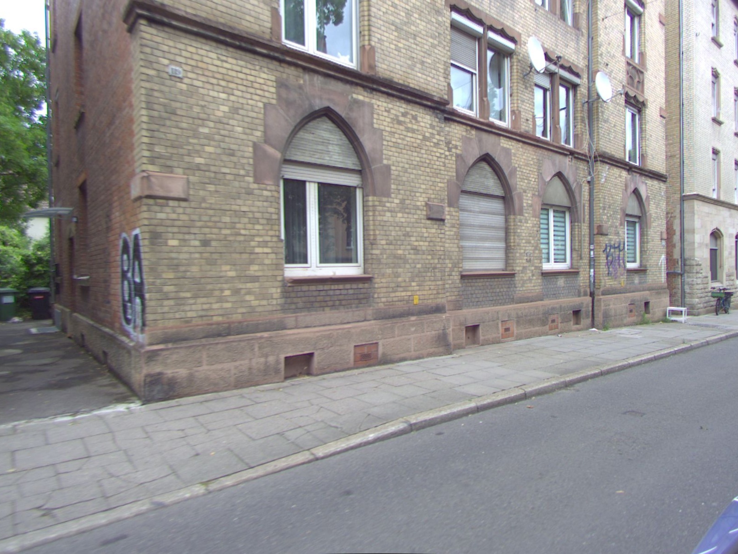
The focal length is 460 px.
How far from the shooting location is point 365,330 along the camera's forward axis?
7373mm

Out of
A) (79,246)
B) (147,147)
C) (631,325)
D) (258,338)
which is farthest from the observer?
(631,325)

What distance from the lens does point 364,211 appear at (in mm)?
7702

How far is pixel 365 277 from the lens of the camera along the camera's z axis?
24.4ft

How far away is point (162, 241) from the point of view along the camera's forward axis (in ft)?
18.2

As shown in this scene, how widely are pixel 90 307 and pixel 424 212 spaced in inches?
257

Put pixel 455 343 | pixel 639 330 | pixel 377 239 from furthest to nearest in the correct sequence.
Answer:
pixel 639 330
pixel 455 343
pixel 377 239

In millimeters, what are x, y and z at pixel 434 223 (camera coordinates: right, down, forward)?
(1218, -962, 8485)

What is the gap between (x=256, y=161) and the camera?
20.6 ft

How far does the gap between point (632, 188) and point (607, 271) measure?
8.94 ft

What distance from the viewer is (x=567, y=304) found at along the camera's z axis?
39.0 feet

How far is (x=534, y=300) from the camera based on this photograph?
36.2ft

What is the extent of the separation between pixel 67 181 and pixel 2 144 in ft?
45.4

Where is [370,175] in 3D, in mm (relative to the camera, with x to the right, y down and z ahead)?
(24, -1625, 7605)

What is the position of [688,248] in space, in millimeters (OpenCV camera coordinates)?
(12866, -1095, 18067)

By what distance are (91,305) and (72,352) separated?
102cm

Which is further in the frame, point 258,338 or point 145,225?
point 258,338

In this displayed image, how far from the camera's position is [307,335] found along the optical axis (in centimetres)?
672

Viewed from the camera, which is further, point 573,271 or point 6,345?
point 573,271

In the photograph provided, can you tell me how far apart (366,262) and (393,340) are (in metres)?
1.35

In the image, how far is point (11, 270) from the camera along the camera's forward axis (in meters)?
17.6

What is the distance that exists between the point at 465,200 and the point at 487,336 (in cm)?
286

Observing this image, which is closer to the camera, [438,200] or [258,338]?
[258,338]
